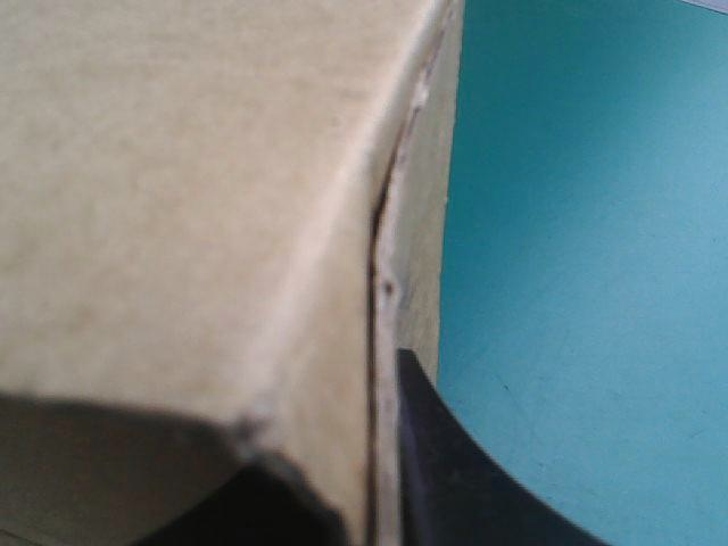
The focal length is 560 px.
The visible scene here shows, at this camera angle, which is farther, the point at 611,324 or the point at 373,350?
the point at 611,324

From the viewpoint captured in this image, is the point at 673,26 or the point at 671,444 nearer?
the point at 671,444

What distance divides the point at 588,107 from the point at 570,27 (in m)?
0.079

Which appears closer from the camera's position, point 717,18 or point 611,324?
point 611,324

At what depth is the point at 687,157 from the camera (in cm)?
29.3

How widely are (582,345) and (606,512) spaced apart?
0.065 m

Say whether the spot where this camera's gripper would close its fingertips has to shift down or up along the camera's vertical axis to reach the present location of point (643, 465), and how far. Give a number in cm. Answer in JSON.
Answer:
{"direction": "down", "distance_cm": 4.9}

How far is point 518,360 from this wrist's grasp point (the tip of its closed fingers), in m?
0.134

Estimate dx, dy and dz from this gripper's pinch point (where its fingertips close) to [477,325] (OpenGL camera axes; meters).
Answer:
(0.049, -0.003, -0.127)

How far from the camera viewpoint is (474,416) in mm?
227

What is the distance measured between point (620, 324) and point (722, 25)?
23.5cm

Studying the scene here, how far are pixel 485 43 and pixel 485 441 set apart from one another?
0.256 m

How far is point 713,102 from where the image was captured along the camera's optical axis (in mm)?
314

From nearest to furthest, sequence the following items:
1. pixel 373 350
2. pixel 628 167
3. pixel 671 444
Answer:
1. pixel 373 350
2. pixel 671 444
3. pixel 628 167

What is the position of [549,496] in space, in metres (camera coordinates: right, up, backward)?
(0.068, -0.091, -0.207)

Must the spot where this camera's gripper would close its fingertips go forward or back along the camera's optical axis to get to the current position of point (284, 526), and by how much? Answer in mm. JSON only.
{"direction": "back", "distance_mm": 61}

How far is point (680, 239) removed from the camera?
0.264 metres

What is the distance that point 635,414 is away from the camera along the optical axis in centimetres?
22.0

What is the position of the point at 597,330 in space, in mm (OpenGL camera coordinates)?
(100, -36, -242)

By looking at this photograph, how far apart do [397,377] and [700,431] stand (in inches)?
6.67

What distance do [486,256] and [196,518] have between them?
0.222 meters

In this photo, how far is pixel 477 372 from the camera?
0.237 m

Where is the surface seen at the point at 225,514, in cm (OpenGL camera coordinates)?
(-1.6, -3.0, -6.4)

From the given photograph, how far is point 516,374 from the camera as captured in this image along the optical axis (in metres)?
0.234

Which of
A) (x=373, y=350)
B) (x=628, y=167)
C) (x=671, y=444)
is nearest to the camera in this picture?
(x=373, y=350)

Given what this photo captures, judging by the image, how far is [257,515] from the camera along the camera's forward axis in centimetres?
6.4

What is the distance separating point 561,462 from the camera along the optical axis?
0.213 m
